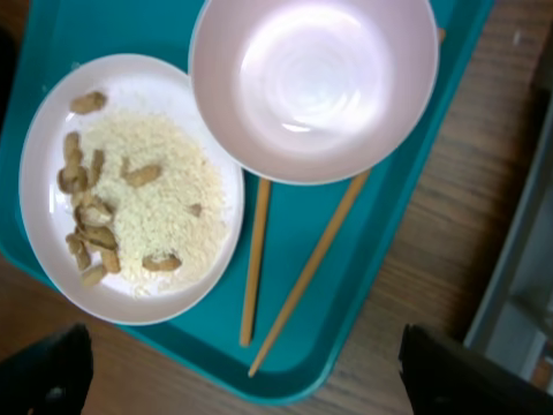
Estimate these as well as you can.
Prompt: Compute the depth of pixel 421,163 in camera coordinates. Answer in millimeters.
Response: Approximately 209 millimeters.

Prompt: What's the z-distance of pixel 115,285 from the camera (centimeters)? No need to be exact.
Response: Approximately 28 centimeters.

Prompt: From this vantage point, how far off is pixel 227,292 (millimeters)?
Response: Approximately 257 millimeters.

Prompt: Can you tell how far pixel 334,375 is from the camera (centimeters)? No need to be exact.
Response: Approximately 25 centimeters.

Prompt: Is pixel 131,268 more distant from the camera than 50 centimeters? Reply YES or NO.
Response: NO.

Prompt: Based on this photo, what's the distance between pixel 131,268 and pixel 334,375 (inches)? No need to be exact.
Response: Approximately 6 inches.

